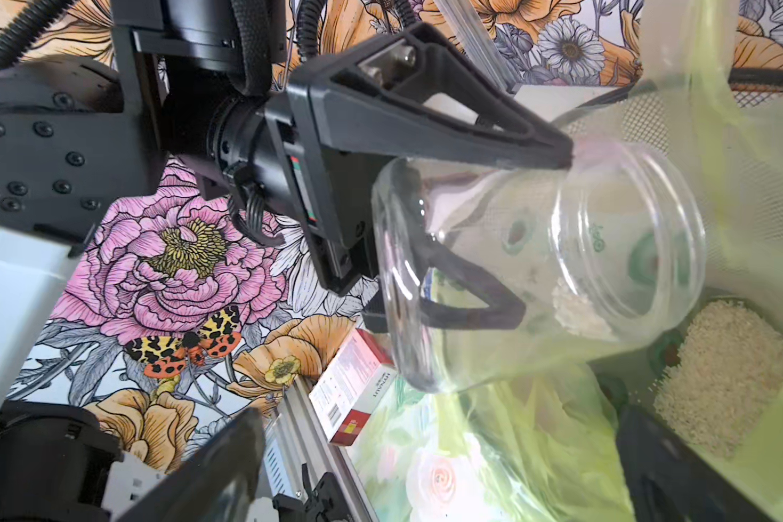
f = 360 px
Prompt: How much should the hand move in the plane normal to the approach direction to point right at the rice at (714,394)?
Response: right 24.6 cm; down 19.0 cm

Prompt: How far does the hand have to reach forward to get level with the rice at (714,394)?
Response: 16.2 cm

